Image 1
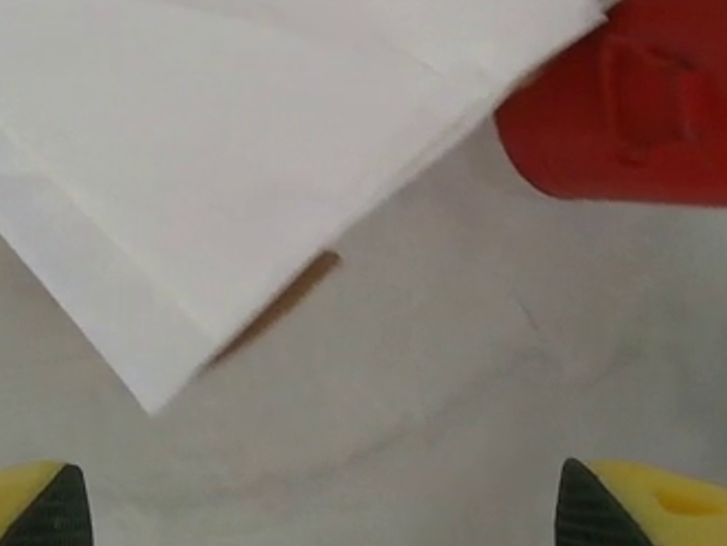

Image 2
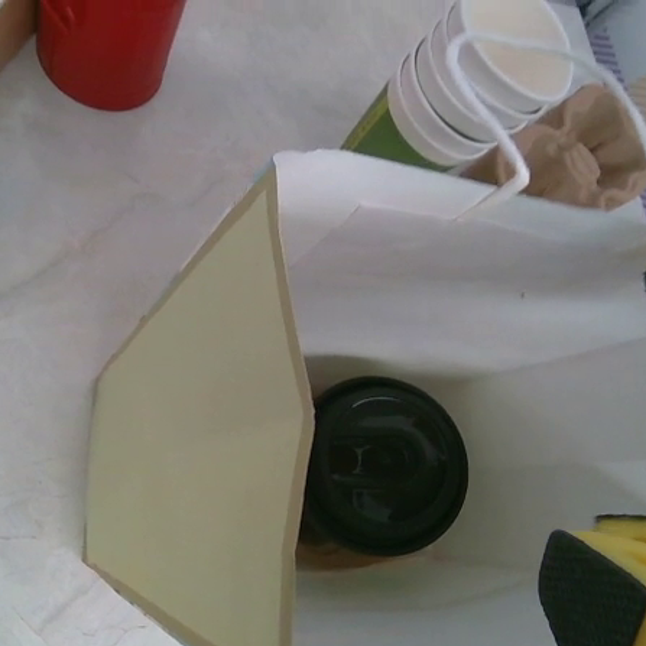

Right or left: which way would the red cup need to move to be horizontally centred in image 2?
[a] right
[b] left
a

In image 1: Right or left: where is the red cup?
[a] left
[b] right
b

